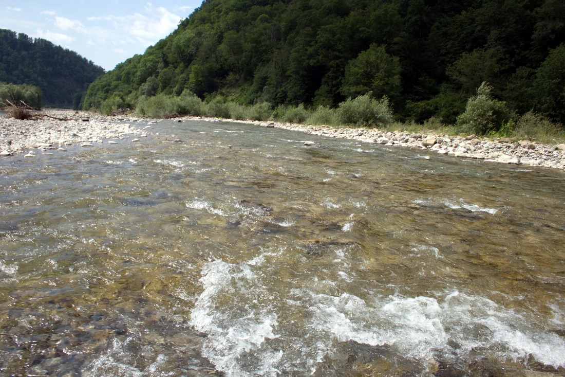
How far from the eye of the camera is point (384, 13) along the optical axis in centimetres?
3853

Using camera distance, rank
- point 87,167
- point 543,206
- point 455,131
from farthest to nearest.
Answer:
point 455,131 > point 87,167 > point 543,206

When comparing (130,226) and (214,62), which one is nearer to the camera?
(130,226)

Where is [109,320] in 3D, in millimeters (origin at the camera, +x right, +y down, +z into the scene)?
(-1375, 1046, 2473)

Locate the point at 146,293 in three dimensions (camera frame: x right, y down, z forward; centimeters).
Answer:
(-126, 97, 287)

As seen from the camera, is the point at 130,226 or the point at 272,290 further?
the point at 130,226

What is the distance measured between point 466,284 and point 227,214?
3.32 m

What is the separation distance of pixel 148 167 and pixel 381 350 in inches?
287

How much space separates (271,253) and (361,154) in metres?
8.64

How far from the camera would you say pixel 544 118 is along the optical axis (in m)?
19.0

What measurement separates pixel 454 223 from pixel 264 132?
613 inches

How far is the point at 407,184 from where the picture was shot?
7371 mm

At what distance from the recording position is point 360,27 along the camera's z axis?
38.7m

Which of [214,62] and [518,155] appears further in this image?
[214,62]

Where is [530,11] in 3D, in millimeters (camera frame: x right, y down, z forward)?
(24236, -17330, 30406)

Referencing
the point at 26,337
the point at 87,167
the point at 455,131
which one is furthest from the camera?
the point at 455,131

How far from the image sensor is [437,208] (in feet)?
18.8

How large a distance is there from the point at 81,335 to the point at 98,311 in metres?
0.30

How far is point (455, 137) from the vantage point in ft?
52.3

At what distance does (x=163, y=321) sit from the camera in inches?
99.3

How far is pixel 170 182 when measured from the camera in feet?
21.7

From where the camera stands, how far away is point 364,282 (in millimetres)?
3207

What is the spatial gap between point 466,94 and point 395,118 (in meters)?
6.02
